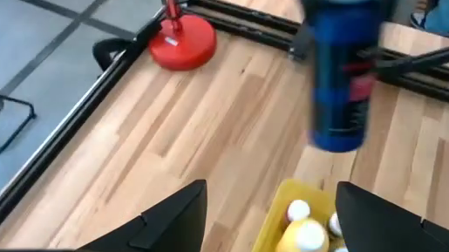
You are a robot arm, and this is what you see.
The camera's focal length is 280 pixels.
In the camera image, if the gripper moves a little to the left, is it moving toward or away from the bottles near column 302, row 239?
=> away from
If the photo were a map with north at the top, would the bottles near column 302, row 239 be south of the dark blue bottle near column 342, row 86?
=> yes
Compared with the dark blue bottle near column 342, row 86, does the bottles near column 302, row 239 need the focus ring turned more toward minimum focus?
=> no
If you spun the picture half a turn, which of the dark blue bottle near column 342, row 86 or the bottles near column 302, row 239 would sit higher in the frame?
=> the bottles
